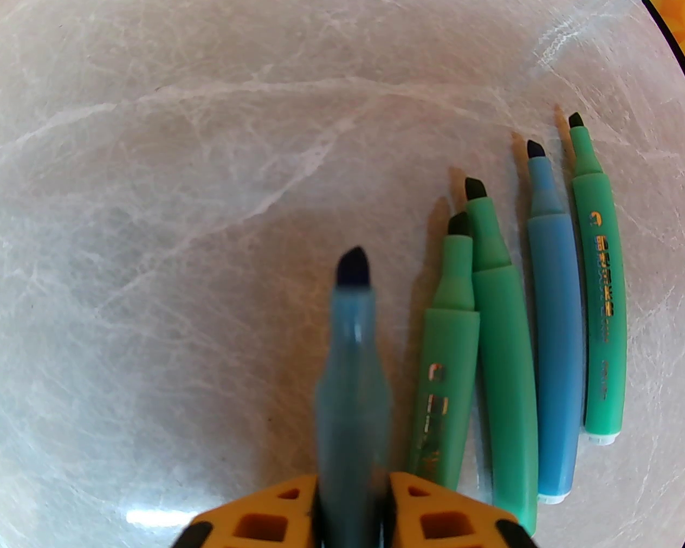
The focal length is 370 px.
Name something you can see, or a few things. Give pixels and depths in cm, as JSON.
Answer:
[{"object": "blue pen", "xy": [352, 376], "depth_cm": 8.1}]

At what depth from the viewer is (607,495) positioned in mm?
108

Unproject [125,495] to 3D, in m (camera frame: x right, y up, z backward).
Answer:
(-0.069, -0.068, -0.082)

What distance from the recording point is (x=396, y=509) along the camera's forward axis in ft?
0.224

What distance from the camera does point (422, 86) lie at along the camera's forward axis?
4.04 inches

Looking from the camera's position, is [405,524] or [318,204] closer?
[405,524]

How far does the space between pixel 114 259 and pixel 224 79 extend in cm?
6.2

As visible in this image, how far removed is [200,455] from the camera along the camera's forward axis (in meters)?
0.087

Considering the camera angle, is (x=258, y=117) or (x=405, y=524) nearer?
(x=405, y=524)

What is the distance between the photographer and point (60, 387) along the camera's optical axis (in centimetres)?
8.1

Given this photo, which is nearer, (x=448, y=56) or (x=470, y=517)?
(x=470, y=517)

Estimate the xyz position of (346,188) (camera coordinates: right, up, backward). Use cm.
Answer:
(0.1, 2.3, -9.7)

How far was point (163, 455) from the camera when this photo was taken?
0.085 m

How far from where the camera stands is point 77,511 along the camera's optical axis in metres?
0.078

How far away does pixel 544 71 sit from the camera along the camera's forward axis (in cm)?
11.2

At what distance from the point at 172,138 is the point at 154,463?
95mm

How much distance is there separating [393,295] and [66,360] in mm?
100
